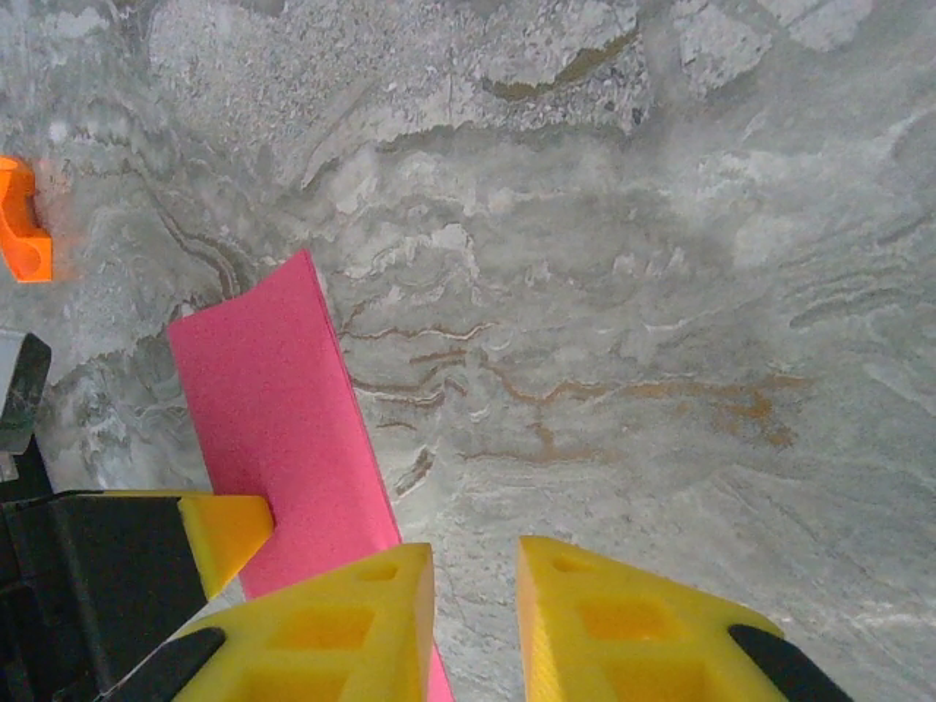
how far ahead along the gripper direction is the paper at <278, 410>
About 4.9 in.

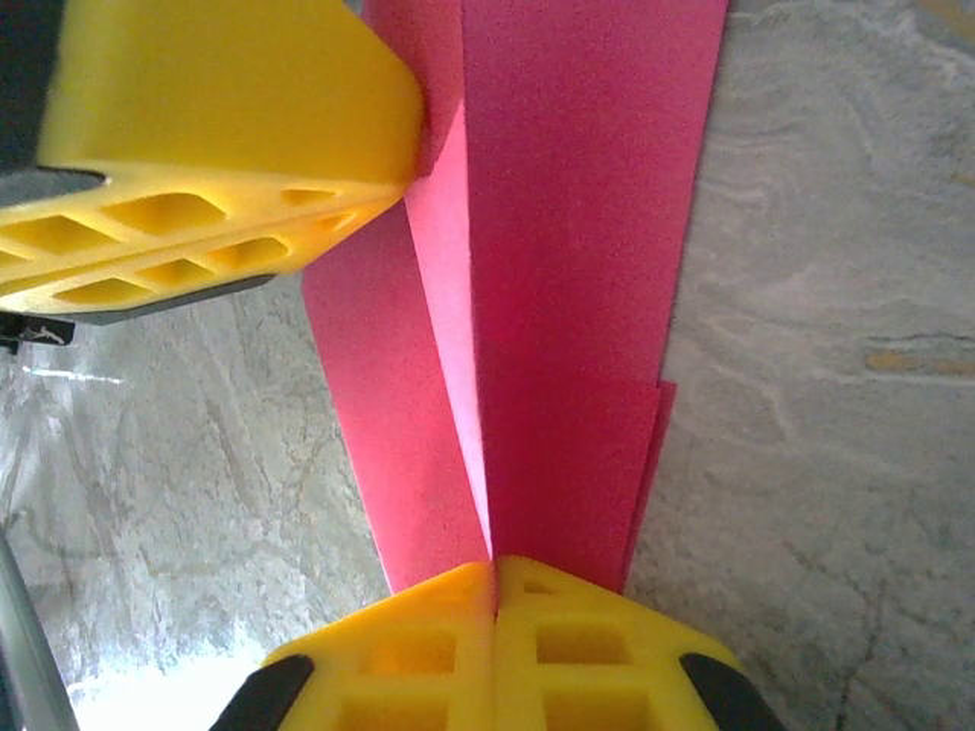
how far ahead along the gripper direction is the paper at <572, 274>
About 0.7 in.

